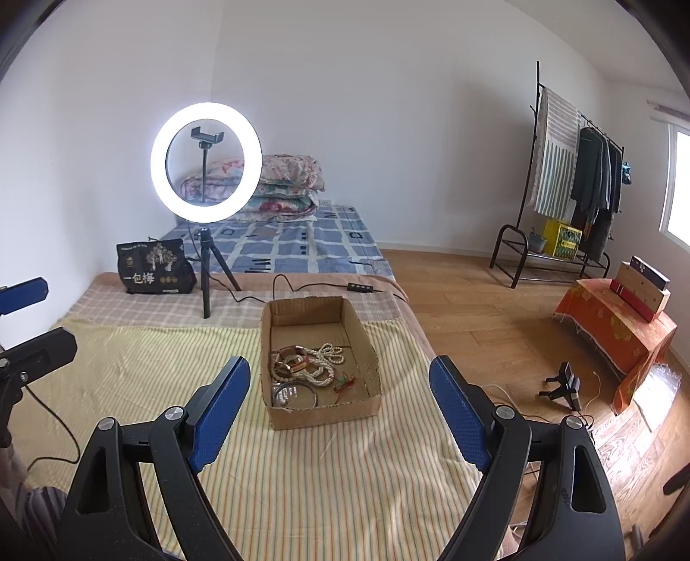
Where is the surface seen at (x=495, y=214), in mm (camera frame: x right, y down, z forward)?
(1248, -579, 1809)

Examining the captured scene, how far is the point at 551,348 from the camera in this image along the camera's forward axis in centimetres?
98.8

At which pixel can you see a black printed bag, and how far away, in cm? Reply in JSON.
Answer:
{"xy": [153, 269], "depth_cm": 57.8}

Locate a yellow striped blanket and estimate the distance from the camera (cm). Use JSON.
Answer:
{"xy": [142, 367], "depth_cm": 38.5}

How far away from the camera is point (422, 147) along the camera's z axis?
156.5cm

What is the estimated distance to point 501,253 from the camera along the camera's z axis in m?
1.891

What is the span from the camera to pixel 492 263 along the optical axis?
1.771 m

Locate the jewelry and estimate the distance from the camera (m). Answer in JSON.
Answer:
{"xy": [304, 367], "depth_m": 0.415}

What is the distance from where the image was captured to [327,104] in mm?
1397

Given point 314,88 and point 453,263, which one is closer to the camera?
point 314,88

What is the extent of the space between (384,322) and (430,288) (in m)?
0.964

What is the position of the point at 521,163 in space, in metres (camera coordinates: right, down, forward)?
(1.465, -0.991, 1.595)

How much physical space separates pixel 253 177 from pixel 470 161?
1745mm

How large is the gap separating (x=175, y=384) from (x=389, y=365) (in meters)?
0.384

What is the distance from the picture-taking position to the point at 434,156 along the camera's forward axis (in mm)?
1595

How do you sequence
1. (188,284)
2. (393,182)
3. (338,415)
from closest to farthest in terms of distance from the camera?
(338,415) → (188,284) → (393,182)

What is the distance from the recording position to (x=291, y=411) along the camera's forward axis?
0.306 metres

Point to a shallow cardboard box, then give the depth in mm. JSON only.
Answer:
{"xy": [321, 411], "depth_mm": 317}

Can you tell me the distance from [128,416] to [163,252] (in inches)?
16.72

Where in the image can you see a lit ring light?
(205, 162)

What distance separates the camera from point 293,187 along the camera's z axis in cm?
118.4

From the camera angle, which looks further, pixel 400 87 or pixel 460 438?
pixel 400 87

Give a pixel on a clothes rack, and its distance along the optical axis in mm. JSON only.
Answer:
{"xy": [537, 118], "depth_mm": 1122}
